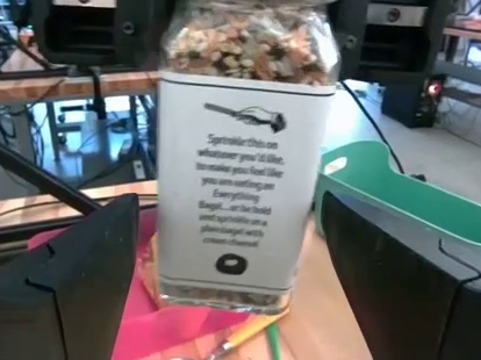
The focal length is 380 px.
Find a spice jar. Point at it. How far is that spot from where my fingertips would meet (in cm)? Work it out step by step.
Where the fingertips would meet: pixel (240, 212), depth: about 10.9 cm
Spice jar: pixel (250, 65), depth: about 8.6 cm
Ahead = object depth - fingertip depth = 8.6 - 10.9 = -2.3 cm
Right of the fingertips: about 0.0 cm
Down from the fingertips: about -3.7 cm
Distance = sqrt(ahead^2 + right^2 + down^2) = sqrt((-2.3)^2 + 0.0^2 + (-3.7)^2) = 4.4 cm
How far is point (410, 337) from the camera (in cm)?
7.9
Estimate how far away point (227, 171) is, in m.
0.10
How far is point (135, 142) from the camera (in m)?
2.45
